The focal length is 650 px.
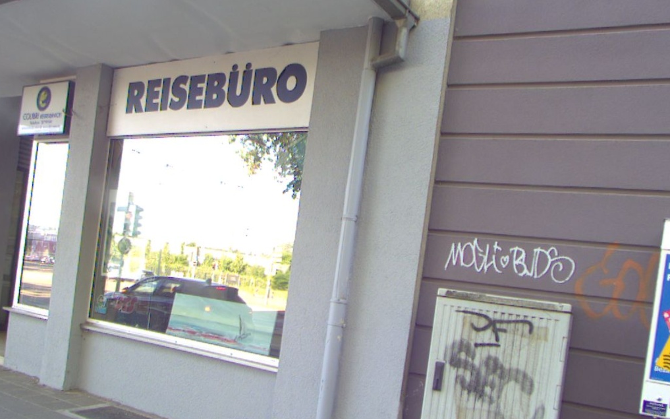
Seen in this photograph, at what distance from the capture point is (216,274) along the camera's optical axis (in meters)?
10.1

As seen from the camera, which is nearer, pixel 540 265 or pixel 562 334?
pixel 562 334

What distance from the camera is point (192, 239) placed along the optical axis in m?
10.2

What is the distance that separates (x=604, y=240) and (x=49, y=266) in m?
5.47

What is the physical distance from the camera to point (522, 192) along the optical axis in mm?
4284

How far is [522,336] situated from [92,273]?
435 cm

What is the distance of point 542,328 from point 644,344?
626 millimetres

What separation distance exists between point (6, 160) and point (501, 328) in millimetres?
7796

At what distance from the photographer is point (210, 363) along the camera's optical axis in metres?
5.36

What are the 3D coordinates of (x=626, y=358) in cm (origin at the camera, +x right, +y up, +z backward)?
(169, -84, -387)

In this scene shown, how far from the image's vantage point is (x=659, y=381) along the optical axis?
3.55 meters

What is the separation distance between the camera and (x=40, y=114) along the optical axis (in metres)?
6.91

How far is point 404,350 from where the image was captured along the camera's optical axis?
430 cm

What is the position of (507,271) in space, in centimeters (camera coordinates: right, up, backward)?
(108, -39, -422)

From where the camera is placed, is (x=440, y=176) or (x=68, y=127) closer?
(x=440, y=176)

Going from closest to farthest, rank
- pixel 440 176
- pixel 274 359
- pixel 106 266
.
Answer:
1. pixel 440 176
2. pixel 274 359
3. pixel 106 266

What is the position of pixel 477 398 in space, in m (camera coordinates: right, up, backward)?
(0.84, -1.07, -3.82)

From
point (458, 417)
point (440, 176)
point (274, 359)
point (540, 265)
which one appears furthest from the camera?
point (274, 359)

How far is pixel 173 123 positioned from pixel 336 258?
7.42 feet

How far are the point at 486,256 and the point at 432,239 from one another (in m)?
0.37

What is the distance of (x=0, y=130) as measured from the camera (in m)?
8.97

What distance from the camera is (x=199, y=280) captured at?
10.3m

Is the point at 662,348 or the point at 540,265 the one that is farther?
the point at 540,265
